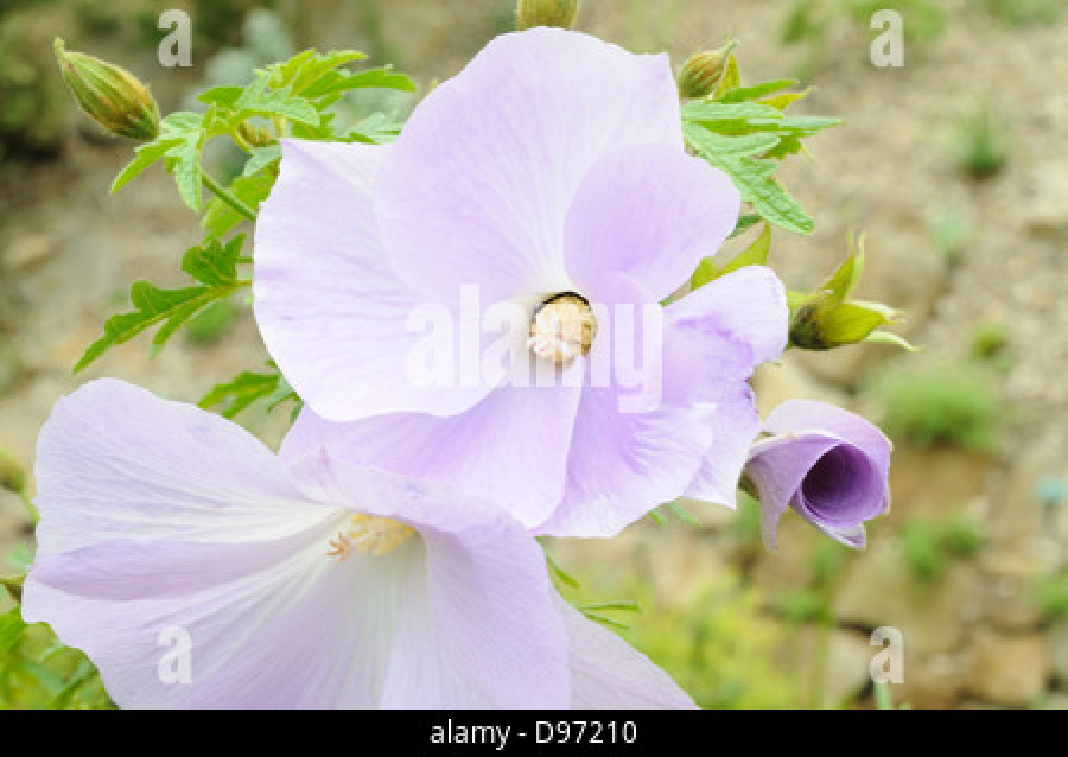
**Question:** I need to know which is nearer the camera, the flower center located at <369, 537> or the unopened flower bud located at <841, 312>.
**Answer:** That would be the flower center.

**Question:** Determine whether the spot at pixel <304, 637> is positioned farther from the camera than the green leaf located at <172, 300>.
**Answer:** No.

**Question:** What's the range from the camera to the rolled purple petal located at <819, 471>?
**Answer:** I'd estimate 0.290 metres.

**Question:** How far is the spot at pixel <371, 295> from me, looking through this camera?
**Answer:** Its depth is about 0.280 metres.

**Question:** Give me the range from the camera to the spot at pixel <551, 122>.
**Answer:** That's 0.271 metres.

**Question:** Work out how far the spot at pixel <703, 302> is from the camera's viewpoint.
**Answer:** It's about 0.266 metres away.

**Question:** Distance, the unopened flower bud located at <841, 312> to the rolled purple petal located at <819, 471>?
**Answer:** approx 0.044 metres

